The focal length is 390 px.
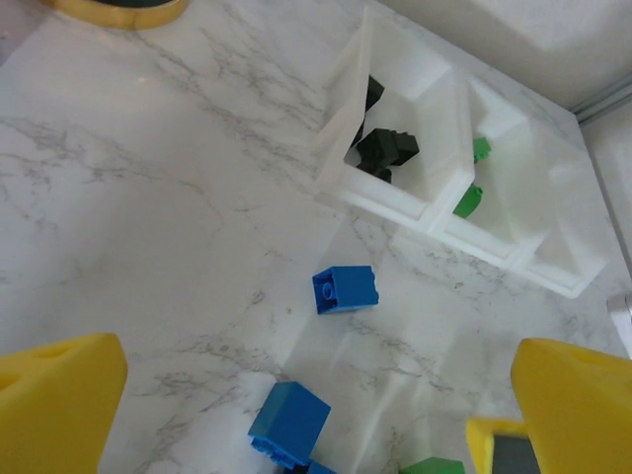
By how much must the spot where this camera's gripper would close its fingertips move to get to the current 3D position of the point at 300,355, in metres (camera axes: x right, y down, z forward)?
(-0.011, 0.061, 0.195)

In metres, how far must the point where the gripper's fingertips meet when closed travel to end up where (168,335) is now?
0.185

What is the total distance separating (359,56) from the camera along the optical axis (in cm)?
32.8

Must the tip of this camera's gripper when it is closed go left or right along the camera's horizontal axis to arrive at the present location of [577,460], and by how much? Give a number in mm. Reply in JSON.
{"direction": "right", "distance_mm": 51}

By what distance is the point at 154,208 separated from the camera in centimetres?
27.3

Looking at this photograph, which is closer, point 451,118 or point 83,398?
point 83,398

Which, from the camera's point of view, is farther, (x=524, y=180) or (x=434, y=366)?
(x=524, y=180)

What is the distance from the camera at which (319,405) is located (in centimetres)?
25.0

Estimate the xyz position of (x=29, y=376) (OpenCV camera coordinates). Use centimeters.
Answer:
(-5.2, 2.5, 6.9)

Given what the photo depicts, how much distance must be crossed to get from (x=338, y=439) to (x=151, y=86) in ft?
1.009

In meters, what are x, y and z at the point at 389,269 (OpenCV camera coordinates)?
(0.071, 0.032, 0.365)

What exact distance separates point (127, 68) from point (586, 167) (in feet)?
1.728

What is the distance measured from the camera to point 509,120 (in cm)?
45.0

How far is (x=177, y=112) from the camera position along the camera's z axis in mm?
310

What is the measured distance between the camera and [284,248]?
31.6 cm

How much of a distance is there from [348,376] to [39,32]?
34.3 centimetres

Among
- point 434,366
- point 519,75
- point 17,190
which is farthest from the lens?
point 519,75

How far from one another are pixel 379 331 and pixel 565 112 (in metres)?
0.659

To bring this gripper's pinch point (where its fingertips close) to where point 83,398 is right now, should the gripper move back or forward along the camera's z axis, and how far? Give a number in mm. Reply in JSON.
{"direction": "back", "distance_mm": 17}

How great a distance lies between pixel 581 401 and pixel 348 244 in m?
0.277

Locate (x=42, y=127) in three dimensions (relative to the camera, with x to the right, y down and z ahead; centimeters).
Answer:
(-18.1, -7.1, 25.4)

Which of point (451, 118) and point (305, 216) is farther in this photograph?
point (451, 118)

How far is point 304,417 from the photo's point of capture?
0.796 ft

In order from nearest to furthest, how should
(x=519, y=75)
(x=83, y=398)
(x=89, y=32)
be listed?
(x=83, y=398)
(x=89, y=32)
(x=519, y=75)

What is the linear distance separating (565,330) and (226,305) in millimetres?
431

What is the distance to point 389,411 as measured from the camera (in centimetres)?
31.1

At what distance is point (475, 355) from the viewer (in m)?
0.382
